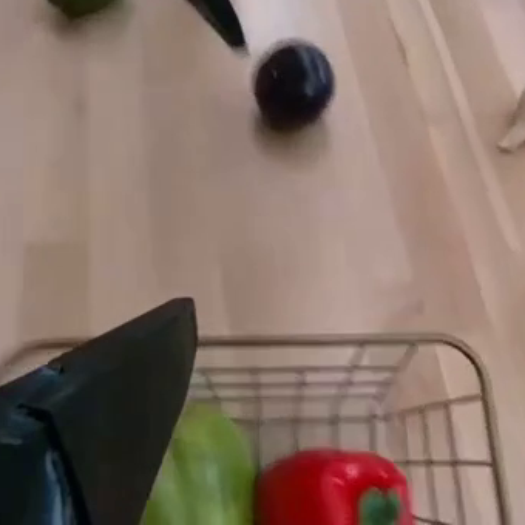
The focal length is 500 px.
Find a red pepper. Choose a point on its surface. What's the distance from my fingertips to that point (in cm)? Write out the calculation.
Where the fingertips would meet: at (366, 336), depth: about 10.9 cm
Red pepper: at (325, 487), depth: about 24.1 cm
Forward = object depth - fingertip depth = 24.1 - 10.9 = 13.2 cm
Right of the fingertips: about -0.7 cm
Down from the fingertips: about 9.6 cm
Straight-line distance = sqrt(forward^2 + right^2 + down^2) = sqrt(13.2^2 + (-0.7)^2 + 9.6^2) = 16.3 cm
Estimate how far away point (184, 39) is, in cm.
46.7
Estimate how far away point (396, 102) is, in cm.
45.1
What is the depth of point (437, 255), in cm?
38.8
